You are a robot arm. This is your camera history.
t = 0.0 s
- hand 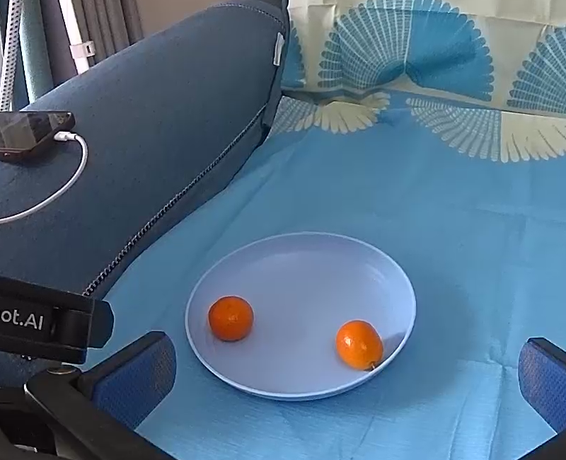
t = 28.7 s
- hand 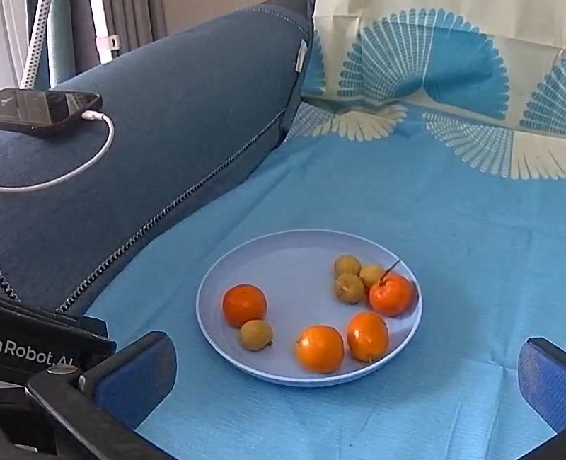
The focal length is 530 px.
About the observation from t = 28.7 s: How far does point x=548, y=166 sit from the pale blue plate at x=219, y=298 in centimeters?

approx 48 cm

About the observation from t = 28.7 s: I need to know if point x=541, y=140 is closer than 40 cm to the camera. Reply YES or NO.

NO

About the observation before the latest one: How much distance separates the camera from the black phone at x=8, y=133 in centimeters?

Approximately 47 cm.

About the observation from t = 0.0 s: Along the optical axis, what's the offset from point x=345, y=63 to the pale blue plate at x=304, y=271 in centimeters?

Looks like -26 cm.

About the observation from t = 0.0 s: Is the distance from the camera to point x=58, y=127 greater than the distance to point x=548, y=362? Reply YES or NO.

YES

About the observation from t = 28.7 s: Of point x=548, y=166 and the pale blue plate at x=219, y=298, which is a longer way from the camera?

Probably point x=548, y=166.

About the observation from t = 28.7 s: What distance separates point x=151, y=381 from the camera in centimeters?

Estimated at 12 cm.

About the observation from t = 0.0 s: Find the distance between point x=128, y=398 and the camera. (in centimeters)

About 11 cm.

